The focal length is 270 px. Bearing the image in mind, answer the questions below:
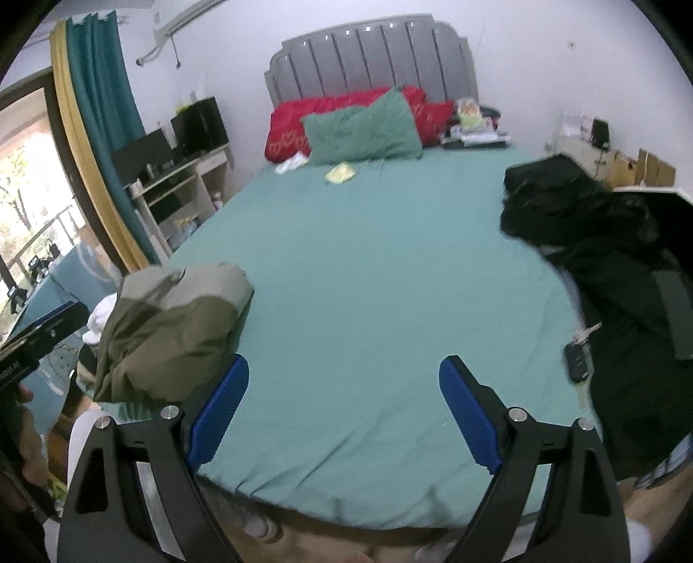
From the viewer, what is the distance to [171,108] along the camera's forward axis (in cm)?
155.3

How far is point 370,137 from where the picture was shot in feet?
3.460

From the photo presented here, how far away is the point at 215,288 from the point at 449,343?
1.359 feet

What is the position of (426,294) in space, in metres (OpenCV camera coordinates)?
(0.133, 0.009, 0.417)

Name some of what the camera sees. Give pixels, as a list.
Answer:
- key fob [578,364]

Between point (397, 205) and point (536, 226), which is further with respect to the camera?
point (397, 205)

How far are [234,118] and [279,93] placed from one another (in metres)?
0.433

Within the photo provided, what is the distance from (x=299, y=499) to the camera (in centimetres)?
21.2

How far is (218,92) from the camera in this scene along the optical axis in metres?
1.503

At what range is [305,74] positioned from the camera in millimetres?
1378

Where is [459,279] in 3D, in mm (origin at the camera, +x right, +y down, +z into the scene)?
(195, -17, 425)

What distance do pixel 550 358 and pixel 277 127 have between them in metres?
1.660

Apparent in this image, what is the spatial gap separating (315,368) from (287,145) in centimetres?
139.6

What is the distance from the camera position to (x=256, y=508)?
209 mm

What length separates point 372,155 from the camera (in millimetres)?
1090

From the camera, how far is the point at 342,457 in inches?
9.95

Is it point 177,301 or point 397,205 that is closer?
point 177,301

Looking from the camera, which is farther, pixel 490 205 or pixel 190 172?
pixel 190 172
